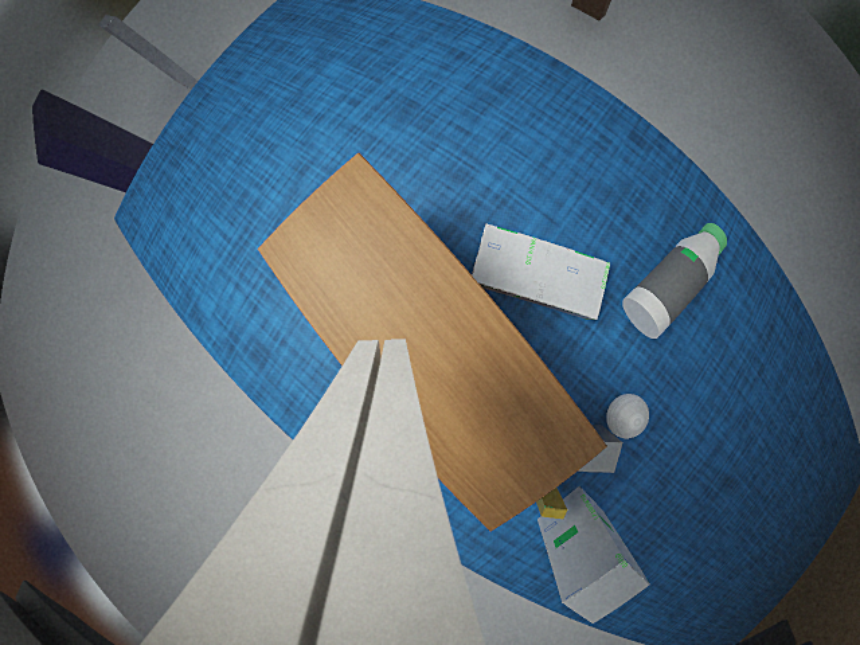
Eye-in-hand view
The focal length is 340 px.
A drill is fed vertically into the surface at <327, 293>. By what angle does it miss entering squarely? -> 0 degrees.
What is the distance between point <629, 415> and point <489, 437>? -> 15.5 cm.
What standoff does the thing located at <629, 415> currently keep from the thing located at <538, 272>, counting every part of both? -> 7.3 cm.
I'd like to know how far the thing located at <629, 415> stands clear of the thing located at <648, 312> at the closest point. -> 5.2 cm.
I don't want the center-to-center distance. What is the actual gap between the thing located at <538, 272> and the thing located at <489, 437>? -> 0.5 cm.
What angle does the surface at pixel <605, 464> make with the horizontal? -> 1 degree.
